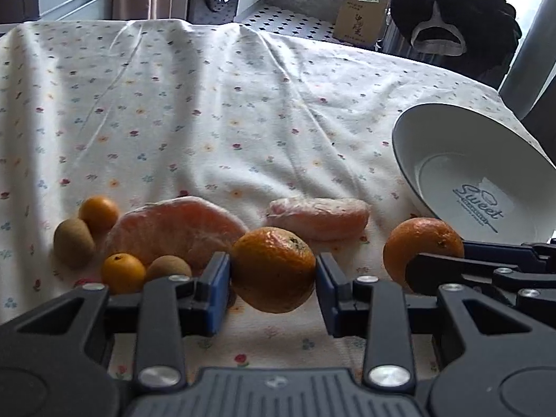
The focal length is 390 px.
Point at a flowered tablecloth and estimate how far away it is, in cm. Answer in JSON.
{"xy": [152, 112], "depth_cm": 33.1}
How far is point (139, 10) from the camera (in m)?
1.12
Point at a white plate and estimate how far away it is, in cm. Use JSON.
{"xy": [432, 139], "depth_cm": 35.5}
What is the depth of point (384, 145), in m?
0.36
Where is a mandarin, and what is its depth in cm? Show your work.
Location: (274, 271)
Endpoints: (273, 227), (273, 313)
Apparent size = 313 − 227 = 86 px
True size ≈ 3.4 cm
Depth = focal length × true size ÷ apparent size = 390 × 3.4 ÷ 86 = 15.4 cm
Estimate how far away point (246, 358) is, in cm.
19.2
